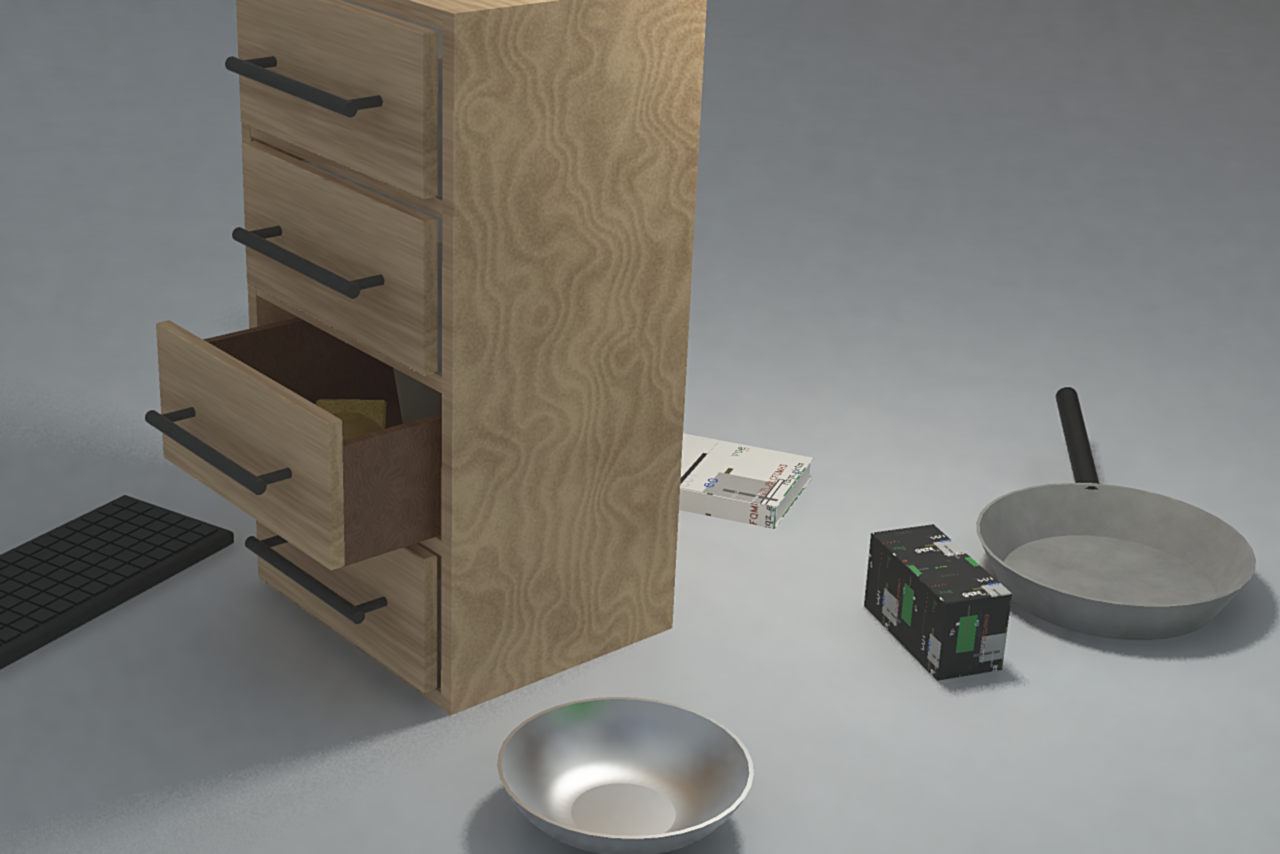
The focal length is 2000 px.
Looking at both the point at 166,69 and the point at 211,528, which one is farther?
the point at 166,69

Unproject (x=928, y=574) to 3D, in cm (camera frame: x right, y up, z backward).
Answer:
(23.3, -11.9, -161.3)

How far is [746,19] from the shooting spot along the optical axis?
3.93 m

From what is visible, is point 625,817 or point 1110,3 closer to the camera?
point 625,817

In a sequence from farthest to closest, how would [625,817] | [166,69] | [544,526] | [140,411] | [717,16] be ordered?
[717,16] > [166,69] > [140,411] > [544,526] > [625,817]

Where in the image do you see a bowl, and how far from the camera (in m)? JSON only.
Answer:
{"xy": [625, 774], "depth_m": 1.447}

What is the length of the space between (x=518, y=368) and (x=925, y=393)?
0.82 meters

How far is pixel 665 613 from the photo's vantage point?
1.65 metres

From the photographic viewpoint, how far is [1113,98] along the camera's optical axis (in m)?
3.45

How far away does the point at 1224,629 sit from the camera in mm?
1697

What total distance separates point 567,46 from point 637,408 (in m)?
0.30

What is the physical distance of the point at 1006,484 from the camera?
1952mm

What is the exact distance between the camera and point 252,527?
5.899ft

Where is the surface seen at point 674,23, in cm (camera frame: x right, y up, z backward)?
(2.5, 29.1, -144.0)

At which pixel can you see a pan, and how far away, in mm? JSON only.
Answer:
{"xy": [1111, 551], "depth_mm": 1817}

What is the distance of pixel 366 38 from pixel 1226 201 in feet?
6.05

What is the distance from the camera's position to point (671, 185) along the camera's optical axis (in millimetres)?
1491

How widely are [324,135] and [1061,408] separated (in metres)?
0.85

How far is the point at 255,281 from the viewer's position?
1570 millimetres
